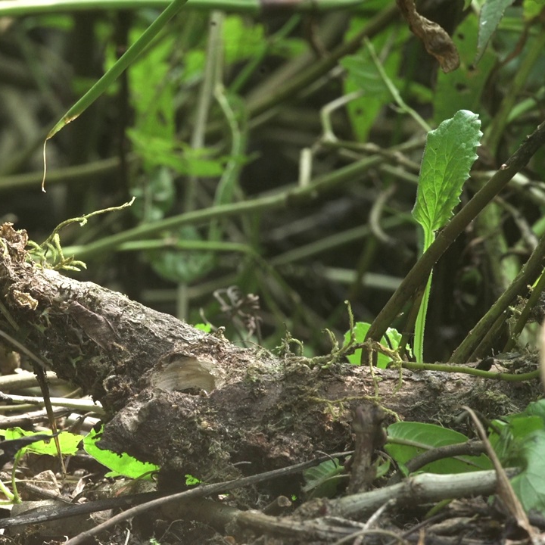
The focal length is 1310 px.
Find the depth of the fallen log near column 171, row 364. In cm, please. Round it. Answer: ~97 centimeters
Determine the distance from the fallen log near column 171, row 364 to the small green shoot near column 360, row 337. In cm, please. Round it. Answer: ~18 centimeters
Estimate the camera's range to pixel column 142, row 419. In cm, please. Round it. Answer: ~93 centimeters
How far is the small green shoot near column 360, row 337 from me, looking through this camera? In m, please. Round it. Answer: ~1.06 meters
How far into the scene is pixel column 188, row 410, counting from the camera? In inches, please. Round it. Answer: ~37 inches
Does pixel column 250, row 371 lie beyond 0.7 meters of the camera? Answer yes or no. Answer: yes
